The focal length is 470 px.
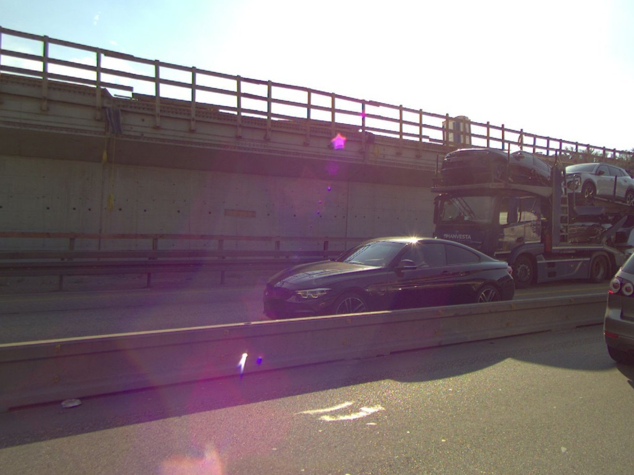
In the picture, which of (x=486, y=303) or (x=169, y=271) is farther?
(x=169, y=271)

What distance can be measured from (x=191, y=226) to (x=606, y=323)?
13.6m

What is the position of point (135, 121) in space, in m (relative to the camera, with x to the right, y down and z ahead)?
(-5.56, -3.41, 14.11)

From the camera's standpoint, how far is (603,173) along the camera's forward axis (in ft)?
53.0

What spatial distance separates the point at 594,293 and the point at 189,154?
1317cm

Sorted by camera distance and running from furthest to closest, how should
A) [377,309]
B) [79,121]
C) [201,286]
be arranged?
1. [79,121]
2. [201,286]
3. [377,309]

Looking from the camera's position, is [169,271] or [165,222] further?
[165,222]

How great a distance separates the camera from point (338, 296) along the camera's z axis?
6484mm

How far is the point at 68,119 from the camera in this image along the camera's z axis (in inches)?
517

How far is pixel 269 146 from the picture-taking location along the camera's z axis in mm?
16490

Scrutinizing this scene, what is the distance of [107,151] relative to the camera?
14.3 m

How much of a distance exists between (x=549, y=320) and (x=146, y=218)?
12366 mm

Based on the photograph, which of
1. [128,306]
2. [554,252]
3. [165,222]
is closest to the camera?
[128,306]

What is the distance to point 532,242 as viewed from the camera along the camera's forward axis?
13560mm

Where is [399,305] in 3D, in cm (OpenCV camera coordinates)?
(106, 84, 605)

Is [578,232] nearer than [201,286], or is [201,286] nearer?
[201,286]

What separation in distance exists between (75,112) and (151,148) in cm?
236

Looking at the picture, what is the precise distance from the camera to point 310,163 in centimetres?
1798

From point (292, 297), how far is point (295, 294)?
16 cm

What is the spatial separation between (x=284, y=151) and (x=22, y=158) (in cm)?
821

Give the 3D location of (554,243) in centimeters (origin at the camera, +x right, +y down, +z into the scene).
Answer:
(710, 17, 1416)

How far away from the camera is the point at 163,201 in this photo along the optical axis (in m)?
15.7

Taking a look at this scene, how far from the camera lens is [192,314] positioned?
26.0 ft
